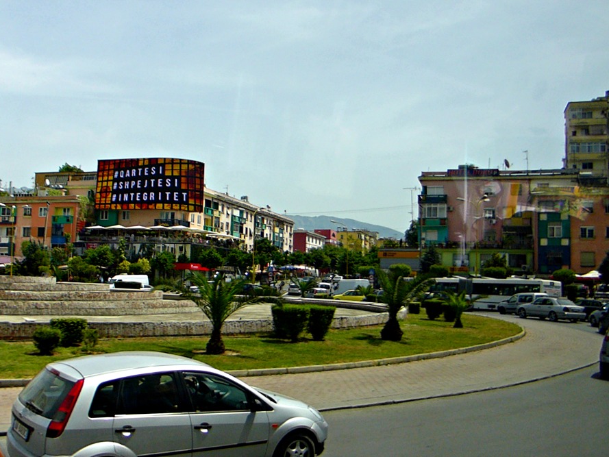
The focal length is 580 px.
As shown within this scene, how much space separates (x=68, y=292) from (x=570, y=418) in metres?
19.3

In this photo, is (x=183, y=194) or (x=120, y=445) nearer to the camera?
(x=120, y=445)

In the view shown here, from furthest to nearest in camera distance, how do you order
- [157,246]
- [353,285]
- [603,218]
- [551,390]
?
[157,246] > [603,218] > [353,285] > [551,390]

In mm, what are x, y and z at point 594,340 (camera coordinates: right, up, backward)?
(11362, -4369, -22514)

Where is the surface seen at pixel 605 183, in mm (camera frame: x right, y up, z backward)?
(33928, 5010, -64765)

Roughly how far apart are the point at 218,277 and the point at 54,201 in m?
70.4

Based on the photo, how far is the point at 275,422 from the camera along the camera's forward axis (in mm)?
6433

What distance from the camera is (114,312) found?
22623 millimetres

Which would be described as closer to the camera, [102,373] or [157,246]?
[102,373]

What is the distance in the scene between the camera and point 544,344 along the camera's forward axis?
788 inches

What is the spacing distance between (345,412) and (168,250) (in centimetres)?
6498

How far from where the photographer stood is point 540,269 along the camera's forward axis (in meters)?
60.8

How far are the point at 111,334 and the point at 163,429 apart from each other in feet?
34.6

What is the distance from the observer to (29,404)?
5.80m

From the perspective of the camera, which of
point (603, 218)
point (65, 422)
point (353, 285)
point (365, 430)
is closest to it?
point (65, 422)

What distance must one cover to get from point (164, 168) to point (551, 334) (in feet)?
197

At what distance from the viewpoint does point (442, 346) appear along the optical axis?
17.6 m

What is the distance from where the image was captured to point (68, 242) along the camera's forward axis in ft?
235

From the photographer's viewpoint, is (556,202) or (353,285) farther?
(556,202)

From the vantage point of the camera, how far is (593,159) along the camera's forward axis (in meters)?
71.9

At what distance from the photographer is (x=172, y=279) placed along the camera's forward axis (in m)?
16.9

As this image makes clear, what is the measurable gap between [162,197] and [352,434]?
70.1 m

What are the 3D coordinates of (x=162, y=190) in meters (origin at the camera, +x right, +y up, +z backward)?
(-18.34, 4.96, -75.47)
